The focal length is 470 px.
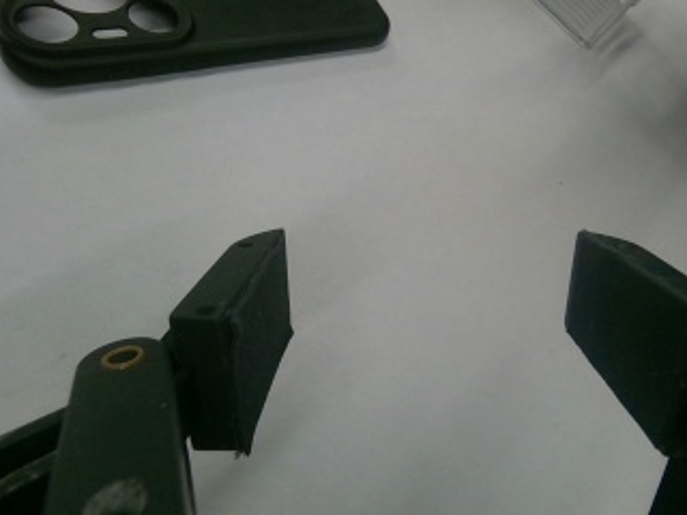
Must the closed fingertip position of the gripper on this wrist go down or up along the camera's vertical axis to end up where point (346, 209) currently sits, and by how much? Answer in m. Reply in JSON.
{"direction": "up", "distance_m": 0.026}

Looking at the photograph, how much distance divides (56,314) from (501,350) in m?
0.155

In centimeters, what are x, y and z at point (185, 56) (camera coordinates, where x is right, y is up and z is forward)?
(-6.1, 7.8, 18.5)

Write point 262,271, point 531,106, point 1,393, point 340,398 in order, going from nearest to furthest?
point 262,271
point 1,393
point 340,398
point 531,106

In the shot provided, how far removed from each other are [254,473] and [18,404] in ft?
0.216

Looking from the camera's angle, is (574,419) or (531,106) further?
(531,106)

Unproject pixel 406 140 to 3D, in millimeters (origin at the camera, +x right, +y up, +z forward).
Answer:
(30, 54, 215)

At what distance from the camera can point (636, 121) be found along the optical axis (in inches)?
11.39

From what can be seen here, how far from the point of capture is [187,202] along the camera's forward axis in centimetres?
16.8

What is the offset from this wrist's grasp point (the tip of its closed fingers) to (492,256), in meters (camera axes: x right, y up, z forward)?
(0.047, 0.007, 0.092)

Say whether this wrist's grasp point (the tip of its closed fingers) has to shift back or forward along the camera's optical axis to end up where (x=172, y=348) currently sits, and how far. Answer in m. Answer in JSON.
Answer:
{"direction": "back", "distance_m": 0.040}

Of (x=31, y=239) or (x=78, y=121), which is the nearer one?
(x=31, y=239)

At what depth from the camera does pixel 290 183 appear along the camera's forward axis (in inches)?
7.29

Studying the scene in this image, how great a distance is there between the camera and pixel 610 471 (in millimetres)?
177

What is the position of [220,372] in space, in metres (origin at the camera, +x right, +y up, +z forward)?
(-0.018, -0.017, 0.070)

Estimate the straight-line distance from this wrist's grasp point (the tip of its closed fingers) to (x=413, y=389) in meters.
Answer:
0.068

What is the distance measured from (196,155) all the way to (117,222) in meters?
0.038

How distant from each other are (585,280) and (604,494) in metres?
0.125

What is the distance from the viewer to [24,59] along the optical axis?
0.162 metres

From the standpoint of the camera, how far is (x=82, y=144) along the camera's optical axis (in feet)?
0.542

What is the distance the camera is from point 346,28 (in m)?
0.220

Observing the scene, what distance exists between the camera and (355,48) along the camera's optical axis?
0.749 ft

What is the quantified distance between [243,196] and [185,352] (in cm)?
11.3

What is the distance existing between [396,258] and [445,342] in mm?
38

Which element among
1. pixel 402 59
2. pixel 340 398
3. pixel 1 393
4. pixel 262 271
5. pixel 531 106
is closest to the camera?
pixel 262 271

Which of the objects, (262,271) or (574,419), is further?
(574,419)

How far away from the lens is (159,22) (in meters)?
0.189
